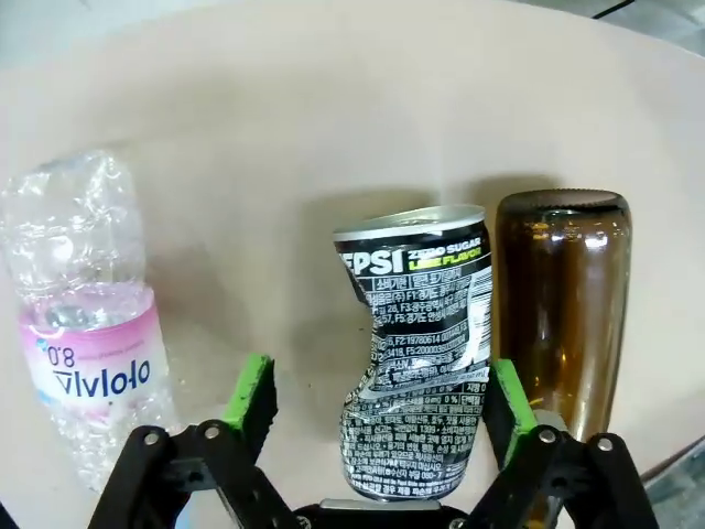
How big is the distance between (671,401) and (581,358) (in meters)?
0.19

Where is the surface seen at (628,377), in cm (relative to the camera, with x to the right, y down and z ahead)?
(17.0, 6.6, 19.9)

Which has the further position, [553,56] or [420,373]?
[553,56]

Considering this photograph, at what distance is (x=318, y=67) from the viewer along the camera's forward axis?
0.14 meters

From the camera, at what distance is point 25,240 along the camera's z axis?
9.7cm

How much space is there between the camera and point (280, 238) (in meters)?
0.15

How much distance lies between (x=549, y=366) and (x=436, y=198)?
0.08m

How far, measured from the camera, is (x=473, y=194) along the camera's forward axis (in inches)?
6.17

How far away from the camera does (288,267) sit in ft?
0.51

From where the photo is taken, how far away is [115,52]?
0.12 metres

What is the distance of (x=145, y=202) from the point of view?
0.14 m

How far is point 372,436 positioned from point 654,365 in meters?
0.20

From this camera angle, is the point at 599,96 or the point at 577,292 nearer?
the point at 577,292

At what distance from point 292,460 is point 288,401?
36 millimetres

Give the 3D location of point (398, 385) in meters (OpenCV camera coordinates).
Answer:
(0.015, 0.037, 0.124)

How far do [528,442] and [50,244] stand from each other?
0.495 ft

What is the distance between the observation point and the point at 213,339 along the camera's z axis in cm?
15.9

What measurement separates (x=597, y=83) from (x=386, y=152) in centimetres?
11.2

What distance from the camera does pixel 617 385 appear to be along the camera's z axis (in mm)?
199

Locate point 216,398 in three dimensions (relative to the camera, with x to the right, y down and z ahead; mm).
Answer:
(-61, 57, 166)

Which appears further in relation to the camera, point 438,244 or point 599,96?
point 599,96
